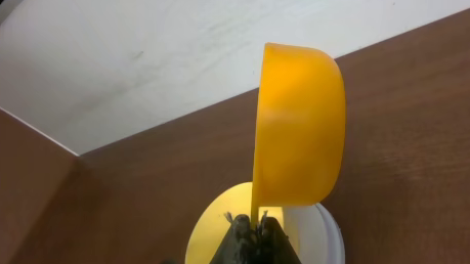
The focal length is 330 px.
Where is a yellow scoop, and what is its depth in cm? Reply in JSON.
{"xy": [300, 112], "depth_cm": 9.5}
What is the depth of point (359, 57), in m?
0.522
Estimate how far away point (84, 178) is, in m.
0.860
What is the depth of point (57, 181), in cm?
94.1
